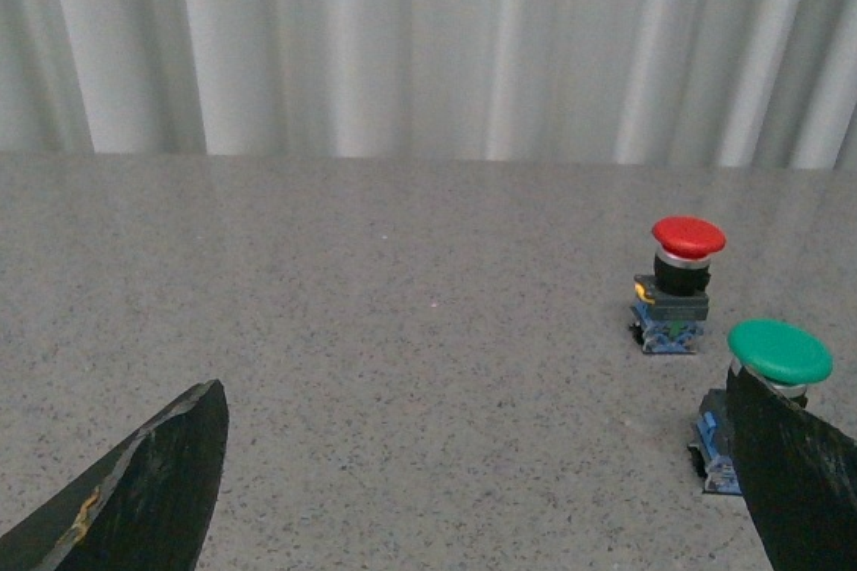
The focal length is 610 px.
To pick up the red-capped button @ (x=687, y=236), how wide is it across?
[A] 3.7 cm
[B] 2.2 cm
[C] 6.2 cm
[D] 1.3 cm
=> A
Which object lies further away from the lens, the green-capped button @ (x=787, y=356) or the red-capped button @ (x=687, y=236)?
[A] the red-capped button
[B] the green-capped button
=> A
